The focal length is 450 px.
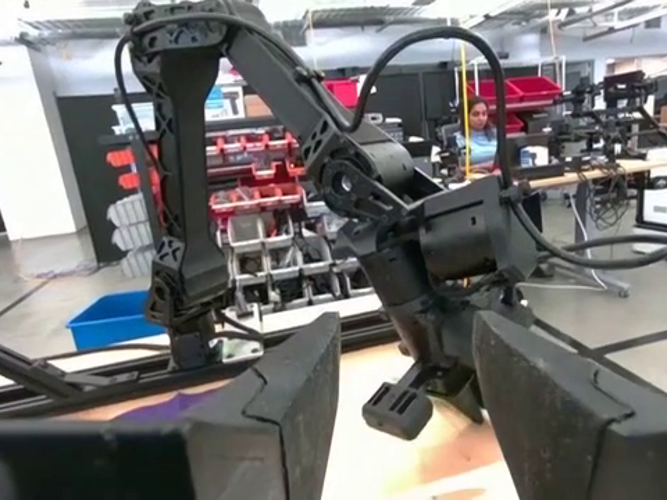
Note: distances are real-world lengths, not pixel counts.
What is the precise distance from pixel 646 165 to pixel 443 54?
298.9cm

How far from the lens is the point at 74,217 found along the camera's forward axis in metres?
5.211

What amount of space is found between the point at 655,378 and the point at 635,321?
22.15 inches

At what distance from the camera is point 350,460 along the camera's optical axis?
0.395 m

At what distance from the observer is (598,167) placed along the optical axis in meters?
2.425

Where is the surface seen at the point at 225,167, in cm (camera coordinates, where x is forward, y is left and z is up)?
(211.6, 49.6, 38.4)

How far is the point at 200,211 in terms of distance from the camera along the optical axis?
0.504 meters

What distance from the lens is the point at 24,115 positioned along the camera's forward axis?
488.6 cm

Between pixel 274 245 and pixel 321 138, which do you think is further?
pixel 274 245

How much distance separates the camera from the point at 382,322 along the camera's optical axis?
62.9cm

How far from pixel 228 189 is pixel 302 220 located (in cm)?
37.4

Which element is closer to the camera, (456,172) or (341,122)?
(341,122)

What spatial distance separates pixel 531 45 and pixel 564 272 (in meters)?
3.324

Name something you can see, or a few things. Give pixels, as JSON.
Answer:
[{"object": "person", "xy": [478, 132]}]

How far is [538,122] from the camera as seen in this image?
4631 mm

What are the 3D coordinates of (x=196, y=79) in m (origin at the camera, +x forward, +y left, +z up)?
(0.431, 0.129, 0.161)

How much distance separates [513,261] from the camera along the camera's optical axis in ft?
0.913

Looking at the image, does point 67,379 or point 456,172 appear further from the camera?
point 456,172
